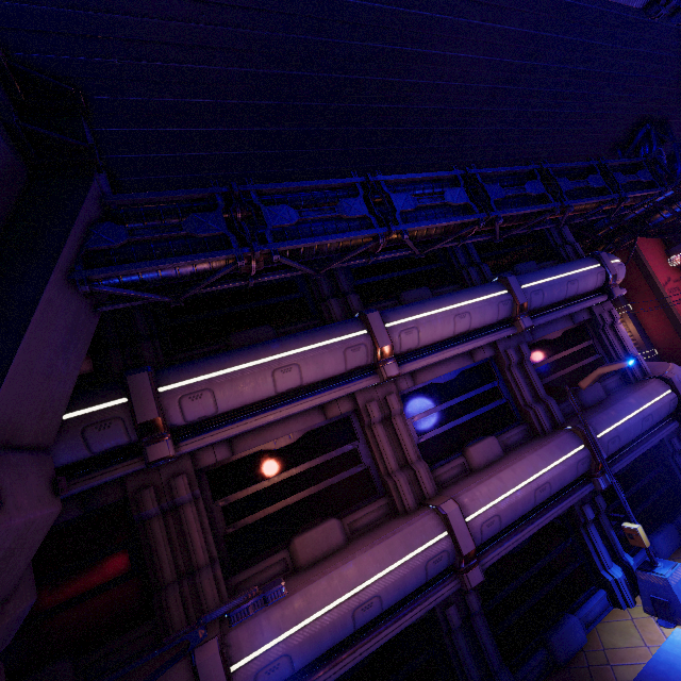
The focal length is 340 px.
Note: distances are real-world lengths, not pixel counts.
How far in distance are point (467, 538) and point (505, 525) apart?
1343mm

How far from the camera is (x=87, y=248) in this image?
438cm

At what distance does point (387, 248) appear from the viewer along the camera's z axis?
35.5 ft

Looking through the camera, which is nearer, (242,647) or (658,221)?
(242,647)

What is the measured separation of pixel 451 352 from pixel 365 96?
6177 mm

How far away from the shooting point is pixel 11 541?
11.6ft

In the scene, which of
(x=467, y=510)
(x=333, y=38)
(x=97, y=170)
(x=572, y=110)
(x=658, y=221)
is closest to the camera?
(x=97, y=170)

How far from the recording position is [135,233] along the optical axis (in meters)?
4.70

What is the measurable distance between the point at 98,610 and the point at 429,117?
11.7 metres

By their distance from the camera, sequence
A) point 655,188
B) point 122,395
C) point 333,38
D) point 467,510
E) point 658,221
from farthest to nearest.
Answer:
point 658,221 → point 655,188 → point 467,510 → point 122,395 → point 333,38

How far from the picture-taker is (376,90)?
643cm

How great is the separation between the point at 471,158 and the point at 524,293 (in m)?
4.19

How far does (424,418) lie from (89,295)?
7887 millimetres

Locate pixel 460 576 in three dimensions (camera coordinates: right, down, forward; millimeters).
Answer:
(2550, 5021, 7254)

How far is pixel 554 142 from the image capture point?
10516 mm

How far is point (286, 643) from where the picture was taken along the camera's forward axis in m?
5.73

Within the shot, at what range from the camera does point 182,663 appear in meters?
5.37

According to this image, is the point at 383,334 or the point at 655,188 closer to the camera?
the point at 383,334

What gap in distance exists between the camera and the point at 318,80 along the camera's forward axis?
5809 millimetres

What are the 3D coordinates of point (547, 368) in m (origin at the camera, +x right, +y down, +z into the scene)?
(6.94, 0.95, 11.41)

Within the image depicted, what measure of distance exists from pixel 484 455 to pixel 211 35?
1023 centimetres

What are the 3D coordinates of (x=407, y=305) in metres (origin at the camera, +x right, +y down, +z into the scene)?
(1.75, -0.91, 8.95)

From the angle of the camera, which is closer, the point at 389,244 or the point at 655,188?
the point at 389,244
